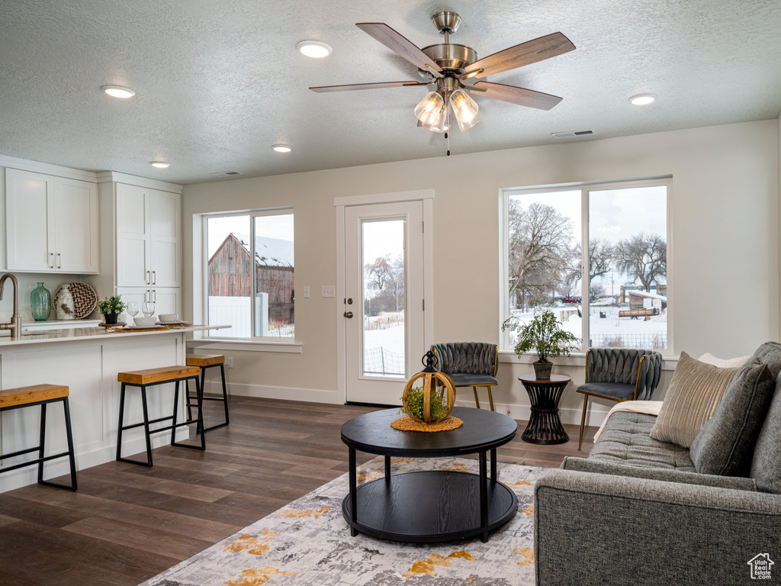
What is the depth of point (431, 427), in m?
2.756
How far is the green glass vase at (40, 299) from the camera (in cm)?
564.8
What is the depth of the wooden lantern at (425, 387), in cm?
278.3
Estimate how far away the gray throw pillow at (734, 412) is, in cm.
179.2
